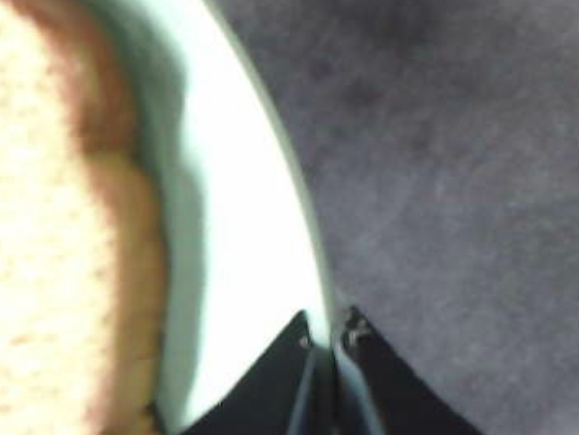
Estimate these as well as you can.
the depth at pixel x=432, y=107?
Roughly 25.5 cm.
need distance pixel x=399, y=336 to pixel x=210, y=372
About 10.3 cm apart.
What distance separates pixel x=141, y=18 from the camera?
Pixel x=141, y=18 sits about 14.8 cm away.
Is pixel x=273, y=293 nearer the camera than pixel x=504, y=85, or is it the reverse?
The closer one is pixel x=273, y=293.
